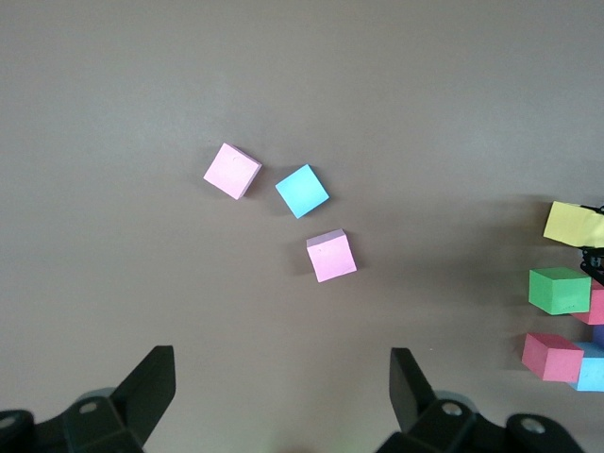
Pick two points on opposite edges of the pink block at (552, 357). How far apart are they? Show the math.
True size ≈ 8.1 cm
Edge pixels: (548, 381), (556, 335)
Size in the image = √((556 - 548)² + (381 - 335)²) = 47 px
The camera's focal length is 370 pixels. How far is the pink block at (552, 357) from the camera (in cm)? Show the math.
Distance from the camera = focal length · true size / size in the image = 370 · 8.1 / 47 = 63.8 cm
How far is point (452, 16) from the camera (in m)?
0.56
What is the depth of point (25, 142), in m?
0.59
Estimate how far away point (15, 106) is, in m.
0.58
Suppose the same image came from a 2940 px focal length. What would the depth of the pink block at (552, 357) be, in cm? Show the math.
Distance from the camera = focal length · true size / size in the image = 2940 · 8.1 / 47 = 506.7 cm
